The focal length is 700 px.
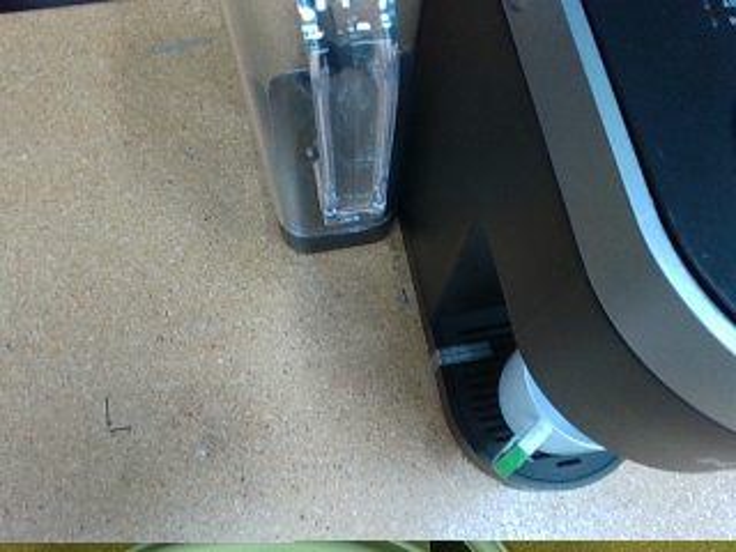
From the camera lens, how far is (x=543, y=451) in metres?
0.398

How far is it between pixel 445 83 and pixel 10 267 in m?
0.323

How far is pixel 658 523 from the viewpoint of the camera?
422 mm

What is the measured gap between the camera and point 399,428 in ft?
1.420

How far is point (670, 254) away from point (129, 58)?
0.458m

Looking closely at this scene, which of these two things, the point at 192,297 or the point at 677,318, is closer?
the point at 677,318

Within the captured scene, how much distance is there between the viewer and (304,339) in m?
0.448

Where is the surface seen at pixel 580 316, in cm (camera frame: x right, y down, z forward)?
(5.4, 1.1, 19.1)

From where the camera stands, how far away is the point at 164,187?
47.7cm

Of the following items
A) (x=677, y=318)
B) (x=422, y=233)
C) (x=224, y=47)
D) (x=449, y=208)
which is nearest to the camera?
(x=677, y=318)

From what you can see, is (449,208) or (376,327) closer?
(449,208)

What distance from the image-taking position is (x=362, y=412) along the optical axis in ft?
1.427

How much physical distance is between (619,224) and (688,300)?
0.075ft

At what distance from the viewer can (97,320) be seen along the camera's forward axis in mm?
446

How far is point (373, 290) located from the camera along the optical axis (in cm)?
46.0

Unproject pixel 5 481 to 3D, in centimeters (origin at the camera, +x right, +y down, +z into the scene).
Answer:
(-21.7, 12.0, 41.2)

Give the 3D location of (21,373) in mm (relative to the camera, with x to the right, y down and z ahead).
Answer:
(-218, 60, 433)

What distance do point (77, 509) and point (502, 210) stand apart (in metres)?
0.317

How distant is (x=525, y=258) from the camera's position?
0.736 ft

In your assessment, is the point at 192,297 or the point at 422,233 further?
the point at 192,297

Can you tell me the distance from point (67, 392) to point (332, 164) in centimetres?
26.7

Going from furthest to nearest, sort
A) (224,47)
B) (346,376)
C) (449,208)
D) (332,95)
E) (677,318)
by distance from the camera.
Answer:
(224,47)
(346,376)
(449,208)
(332,95)
(677,318)

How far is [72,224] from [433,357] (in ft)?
0.825
